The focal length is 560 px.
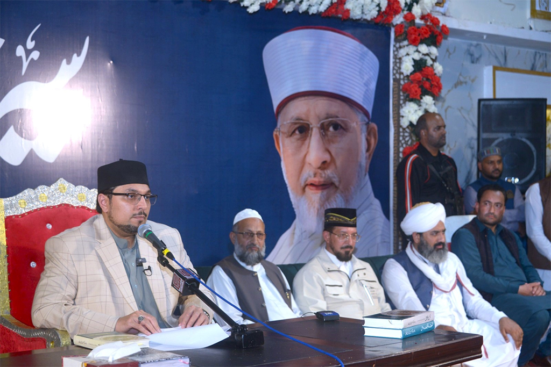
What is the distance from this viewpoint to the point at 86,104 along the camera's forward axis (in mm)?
3893

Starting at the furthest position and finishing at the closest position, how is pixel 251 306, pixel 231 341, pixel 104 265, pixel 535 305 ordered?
pixel 535 305
pixel 251 306
pixel 104 265
pixel 231 341

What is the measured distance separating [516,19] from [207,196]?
4.30 metres

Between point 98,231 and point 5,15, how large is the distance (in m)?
1.72

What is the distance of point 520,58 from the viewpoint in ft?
21.6

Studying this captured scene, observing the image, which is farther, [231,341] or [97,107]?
[97,107]

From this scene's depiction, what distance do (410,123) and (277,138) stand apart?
141cm

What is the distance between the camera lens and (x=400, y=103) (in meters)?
5.32

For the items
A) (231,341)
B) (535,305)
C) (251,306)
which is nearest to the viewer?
(231,341)

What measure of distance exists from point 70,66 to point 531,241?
4.17 metres

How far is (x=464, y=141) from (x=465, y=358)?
4356mm

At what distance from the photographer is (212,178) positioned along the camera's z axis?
434cm

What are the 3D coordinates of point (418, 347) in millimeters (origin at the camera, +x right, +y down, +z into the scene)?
(516, 593, 2023)

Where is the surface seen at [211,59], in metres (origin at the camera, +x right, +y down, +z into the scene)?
(-0.50, -0.97, 4.38)

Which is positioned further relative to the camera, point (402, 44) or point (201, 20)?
point (402, 44)

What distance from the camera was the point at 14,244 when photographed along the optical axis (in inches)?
120

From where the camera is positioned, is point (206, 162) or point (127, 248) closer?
point (127, 248)

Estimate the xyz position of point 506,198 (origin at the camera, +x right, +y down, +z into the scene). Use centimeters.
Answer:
(212, 13, 515)

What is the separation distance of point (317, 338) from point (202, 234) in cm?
222

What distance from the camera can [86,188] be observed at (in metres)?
3.30

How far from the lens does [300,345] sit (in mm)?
2055

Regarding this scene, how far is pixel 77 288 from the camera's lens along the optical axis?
2.76m

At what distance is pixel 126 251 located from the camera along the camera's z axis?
300 centimetres
